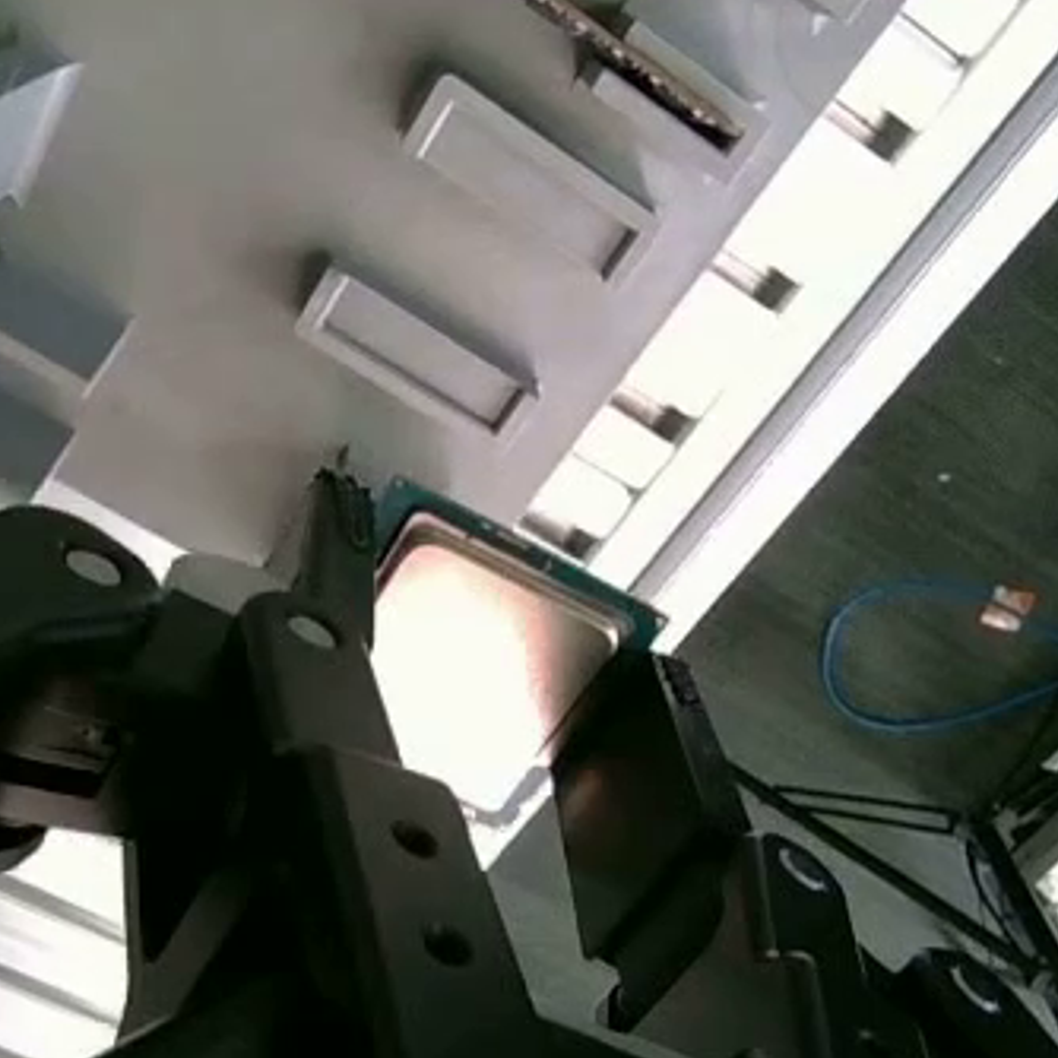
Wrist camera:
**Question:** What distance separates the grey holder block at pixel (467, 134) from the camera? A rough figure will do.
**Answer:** around 27cm

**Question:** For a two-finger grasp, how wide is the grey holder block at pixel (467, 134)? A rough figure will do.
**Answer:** around 2cm

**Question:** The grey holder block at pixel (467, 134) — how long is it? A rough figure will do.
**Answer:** around 6cm

